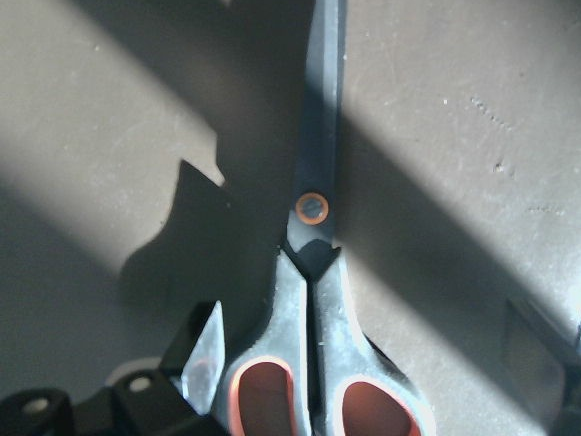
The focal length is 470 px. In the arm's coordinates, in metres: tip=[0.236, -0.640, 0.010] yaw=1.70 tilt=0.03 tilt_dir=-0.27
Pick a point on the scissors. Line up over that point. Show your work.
Scissors: at (312, 376)
Spot straight below the gripper: (361, 297)
Offset right in the image ≈ -0.017 m
Offset up in the image ≈ -0.026 m
Image right, in the arm's axes = (cos(yaw), sin(yaw)) = (cos(1.70), sin(1.70)) = (-0.129, 0.992)
Image up, in the arm's axes = (-sin(yaw), cos(yaw)) = (-0.992, -0.129)
Move = offset right × image right + offset up × image up = -0.017 × (-0.129, 0.992) + (-0.026) × (-0.992, -0.129) = (0.028, -0.014) m
New position = tip + move = (0.236, -0.640) + (0.028, -0.014) = (0.264, -0.654) m
Length of the move = √(0.028² + (-0.014)²) = 0.031 m
Already lined up (within 0.02 m)? 0.031 ≥ 0.02, so no
